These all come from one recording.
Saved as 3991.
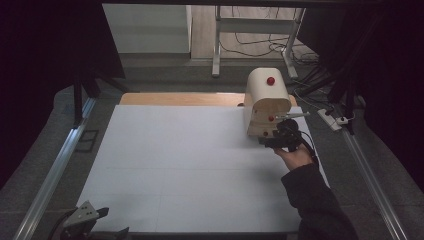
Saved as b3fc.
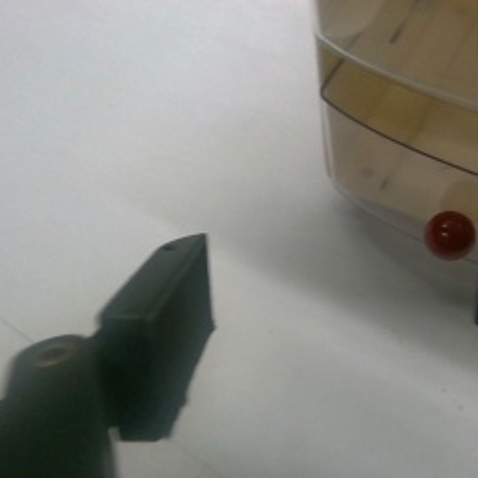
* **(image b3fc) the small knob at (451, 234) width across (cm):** 1.7
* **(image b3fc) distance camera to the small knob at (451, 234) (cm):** 15.0
